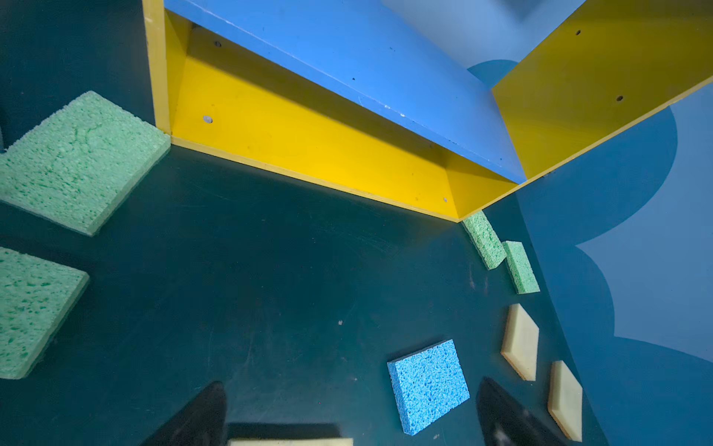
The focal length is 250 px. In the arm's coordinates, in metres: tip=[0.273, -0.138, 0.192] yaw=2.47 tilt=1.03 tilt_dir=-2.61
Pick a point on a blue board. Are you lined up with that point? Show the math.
Blue board: pixel (345, 44)
Spot straight below the gripper: (246, 383)
Offset right in the picture ≈ 0.017 m
Offset up in the picture ≈ 0.283 m
Picture right, in the arm's axes = (cos(yaw), sin(yaw)) = (cos(2.47), sin(2.47)) = (-0.783, 0.622)
Picture up, in the arm's axes = (-sin(yaw), cos(yaw)) = (-0.622, -0.783)
Move = offset right × picture right + offset up × picture up = 0.017 × (-0.783, 0.622) + 0.283 × (-0.622, -0.783) = (-0.189, -0.211) m
New position = tip + move = (0.273, -0.138) + (-0.189, -0.211) = (0.084, -0.349) m
Distance to move = √((-0.189)² + (-0.211)²) = 0.283 m
Lined up (within 0.02 m)? 0.283 ≥ 0.02, so no
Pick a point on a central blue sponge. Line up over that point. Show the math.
Central blue sponge: pixel (429, 384)
Spot straight below the gripper: (246, 383)
Offset right in the picture ≈ 0.223 m
Offset up in the picture ≈ -0.006 m
Picture right, in the arm's axes = (cos(yaw), sin(yaw)) = (cos(2.47), sin(2.47)) = (-0.783, 0.622)
Picture up, in the arm's axes = (-sin(yaw), cos(yaw)) = (-0.622, -0.783)
Move = offset right × picture right + offset up × picture up = 0.223 × (-0.783, 0.622) + (-0.006) × (-0.622, -0.783) = (-0.171, 0.143) m
New position = tip + move = (0.273, -0.138) + (-0.171, 0.143) = (0.102, 0.005) m
Distance to move = √((-0.171)² + 0.143²) = 0.223 m
Lined up already (within 0.02 m)? 0.223 ≥ 0.02, so no
